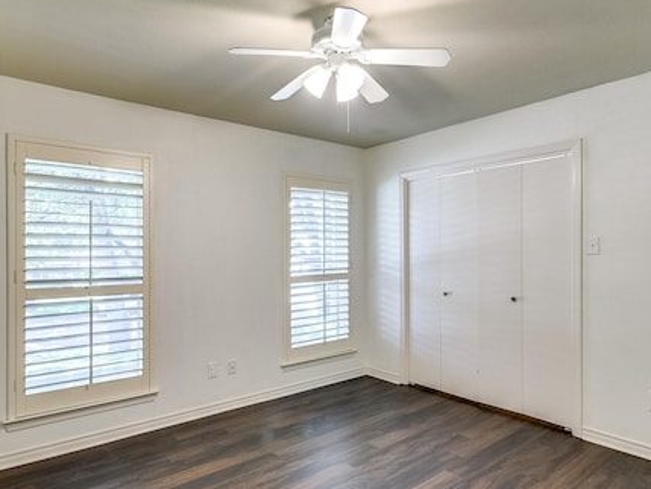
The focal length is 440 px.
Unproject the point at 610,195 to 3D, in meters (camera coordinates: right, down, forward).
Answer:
(1.88, -0.32, 2.96)

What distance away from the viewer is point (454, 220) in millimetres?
3895

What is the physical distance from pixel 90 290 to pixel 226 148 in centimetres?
155

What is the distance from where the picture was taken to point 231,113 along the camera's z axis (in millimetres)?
3382

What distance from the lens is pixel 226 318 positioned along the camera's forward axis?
11.7 feet

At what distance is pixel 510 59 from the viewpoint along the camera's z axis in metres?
2.56

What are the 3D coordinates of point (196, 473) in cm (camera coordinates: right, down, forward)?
(-78, 137, 256)

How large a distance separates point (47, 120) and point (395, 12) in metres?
2.25

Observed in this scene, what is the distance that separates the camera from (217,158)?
3.56 m

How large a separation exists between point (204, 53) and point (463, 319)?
2914 millimetres

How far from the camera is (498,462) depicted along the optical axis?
2.73 m

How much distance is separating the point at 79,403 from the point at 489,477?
103 inches

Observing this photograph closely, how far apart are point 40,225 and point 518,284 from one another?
340 centimetres

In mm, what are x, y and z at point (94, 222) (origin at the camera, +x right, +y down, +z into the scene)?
(-1538, -145, 2854)

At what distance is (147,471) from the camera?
8.43ft

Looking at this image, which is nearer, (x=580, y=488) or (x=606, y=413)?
(x=580, y=488)

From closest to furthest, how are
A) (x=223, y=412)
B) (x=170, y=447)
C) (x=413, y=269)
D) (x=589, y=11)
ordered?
(x=589, y=11)
(x=170, y=447)
(x=223, y=412)
(x=413, y=269)

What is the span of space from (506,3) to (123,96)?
241cm

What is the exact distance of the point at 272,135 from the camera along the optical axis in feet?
12.8

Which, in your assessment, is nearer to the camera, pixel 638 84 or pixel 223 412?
pixel 638 84

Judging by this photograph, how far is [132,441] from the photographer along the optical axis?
2.98 meters

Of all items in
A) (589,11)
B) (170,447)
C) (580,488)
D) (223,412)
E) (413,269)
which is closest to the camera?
(589,11)
